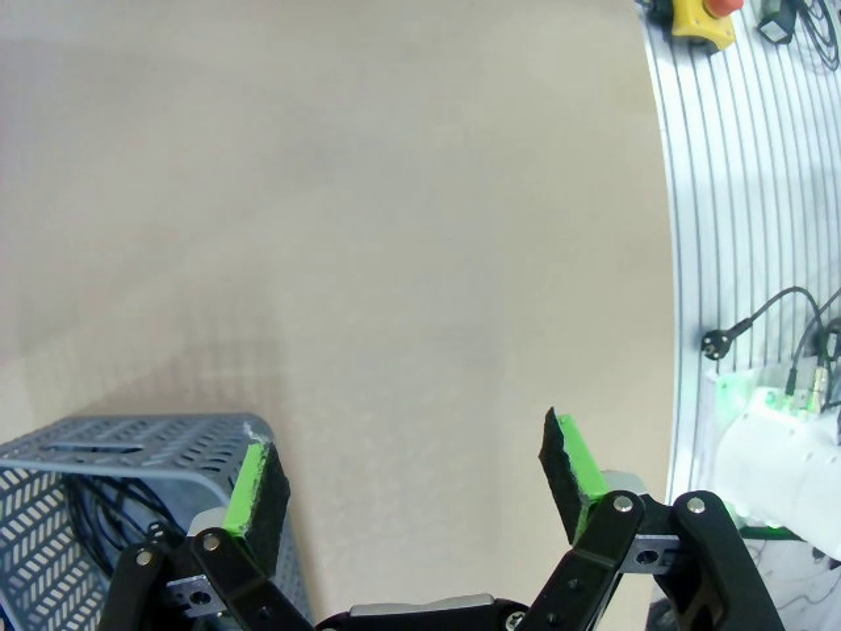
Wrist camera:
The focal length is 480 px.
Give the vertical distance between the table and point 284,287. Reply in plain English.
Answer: Its height is 0 in.
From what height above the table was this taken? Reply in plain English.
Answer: It's 13 in up.
